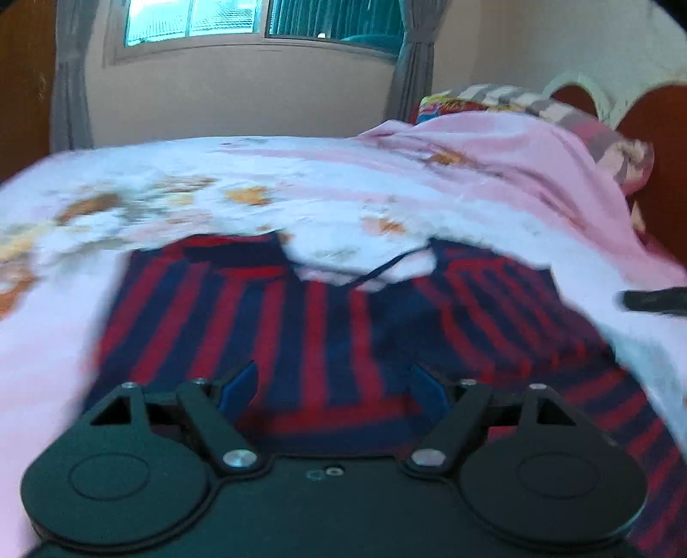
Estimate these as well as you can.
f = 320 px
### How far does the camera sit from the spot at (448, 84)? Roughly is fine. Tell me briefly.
About 149 centimetres from the camera.

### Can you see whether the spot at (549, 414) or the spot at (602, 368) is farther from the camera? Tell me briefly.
The spot at (602, 368) is further.

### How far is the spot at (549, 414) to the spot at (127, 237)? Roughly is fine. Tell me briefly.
Approximately 38 centimetres.

